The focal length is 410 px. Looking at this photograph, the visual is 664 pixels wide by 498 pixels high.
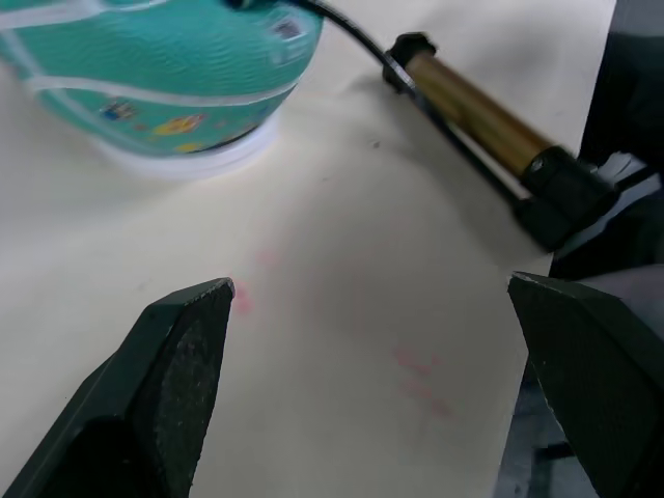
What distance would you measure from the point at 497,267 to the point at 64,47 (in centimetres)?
20.4

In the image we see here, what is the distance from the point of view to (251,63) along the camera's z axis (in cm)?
17.3

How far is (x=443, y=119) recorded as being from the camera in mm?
264

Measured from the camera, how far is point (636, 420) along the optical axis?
0.06 m

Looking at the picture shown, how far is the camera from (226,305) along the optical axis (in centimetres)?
9.7

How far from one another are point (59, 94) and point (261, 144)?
0.377 ft

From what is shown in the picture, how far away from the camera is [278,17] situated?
0.20 meters

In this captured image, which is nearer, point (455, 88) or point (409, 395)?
point (409, 395)

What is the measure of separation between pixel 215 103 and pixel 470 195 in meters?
0.15

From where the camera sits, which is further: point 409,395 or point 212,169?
point 212,169

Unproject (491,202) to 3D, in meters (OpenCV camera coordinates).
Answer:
(0.092, -0.028, 0.237)

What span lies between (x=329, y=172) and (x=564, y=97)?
0.762 ft

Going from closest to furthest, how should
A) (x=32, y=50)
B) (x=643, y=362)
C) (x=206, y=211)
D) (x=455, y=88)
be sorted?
(x=643, y=362) → (x=32, y=50) → (x=206, y=211) → (x=455, y=88)

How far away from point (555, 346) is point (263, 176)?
18.4 cm

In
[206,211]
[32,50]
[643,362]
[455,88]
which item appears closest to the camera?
[643,362]

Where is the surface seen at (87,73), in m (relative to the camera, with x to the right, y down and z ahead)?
(-0.087, -0.062, 0.141)

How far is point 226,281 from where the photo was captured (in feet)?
0.33

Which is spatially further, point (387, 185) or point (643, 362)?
point (387, 185)

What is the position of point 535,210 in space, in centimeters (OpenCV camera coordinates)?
(10.8, -2.1, 21.6)

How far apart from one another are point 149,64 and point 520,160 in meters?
0.19

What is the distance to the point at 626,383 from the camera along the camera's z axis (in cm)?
6.2

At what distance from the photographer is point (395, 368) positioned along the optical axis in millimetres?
167

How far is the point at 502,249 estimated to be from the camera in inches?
8.52
